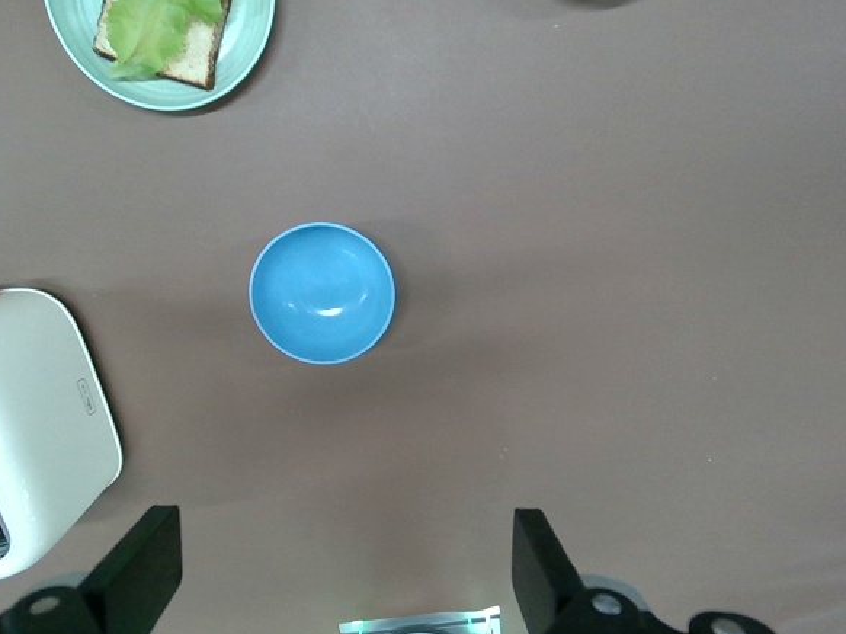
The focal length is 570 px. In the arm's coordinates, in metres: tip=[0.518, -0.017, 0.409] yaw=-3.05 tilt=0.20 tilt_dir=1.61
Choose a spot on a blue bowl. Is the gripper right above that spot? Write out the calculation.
Blue bowl: at (320, 287)
Spot straight below the gripper: (377, 259)
Gap right in the picture: about -0.058 m
Gap up in the picture: about -0.030 m
Picture right, in the arm's axes = (cos(yaw), sin(yaw)) = (cos(-3.05), sin(-3.05)) = (-0.996, -0.091)
Picture up, in the arm's axes = (-sin(yaw), cos(yaw)) = (0.091, -0.996)
Move = gap right * picture right + gap up * picture up = -0.058 * (-0.996, -0.091) + (-0.030) * (0.091, -0.996) = (0.055, 0.035) m
Target = tip + move = (0.518, -0.017) + (0.055, 0.035) = (0.573, 0.018) m
Distance to move = sqrt(0.055^2 + 0.035^2) = 0.065 m
Lined up (within 0.02 m)? 0.065 >= 0.02, so no
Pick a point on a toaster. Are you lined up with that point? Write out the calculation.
Toaster: at (18, 439)
Spot straight below the gripper: (377, 259)
Gap right in the picture: about -0.295 m
Gap up in the picture: about -0.120 m
Picture right, in the arm's axes = (cos(yaw), sin(yaw)) = (cos(-3.05), sin(-3.05)) = (-0.996, -0.091)
Picture up, in the arm's axes = (-sin(yaw), cos(yaw)) = (0.091, -0.996)
Move = gap right * picture right + gap up * picture up = -0.295 * (-0.996, -0.091) + (-0.120) * (0.091, -0.996) = (0.283, 0.146) m
Target = tip + move = (0.518, -0.017) + (0.283, 0.146) = (0.801, 0.129) m
Distance to move = sqrt(0.283^2 + 0.146^2) = 0.318 m
Lined up (within 0.02 m)? 0.318 >= 0.02, so no
